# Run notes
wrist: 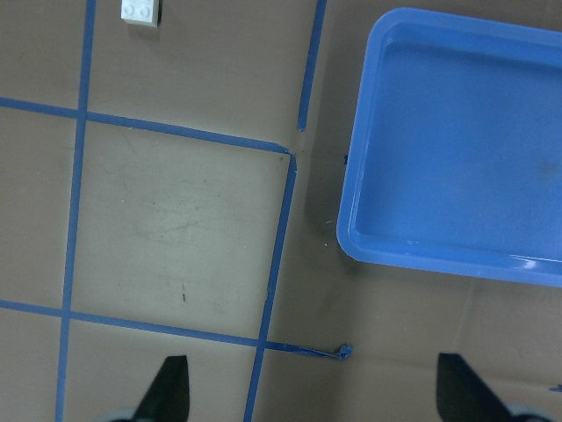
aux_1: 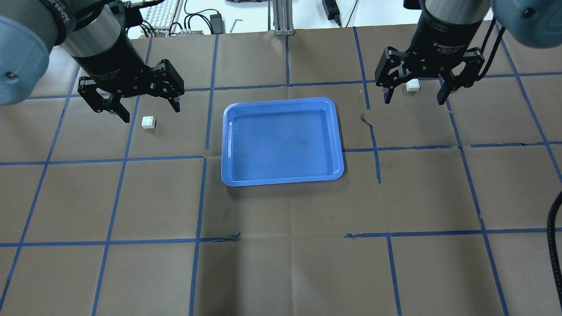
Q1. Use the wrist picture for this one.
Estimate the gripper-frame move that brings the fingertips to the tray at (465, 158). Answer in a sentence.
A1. The move that takes the tool tip to the tray at (465, 158), in its own frame, is 7.7 in to the right, 3.4 in up and 12.2 in forward.

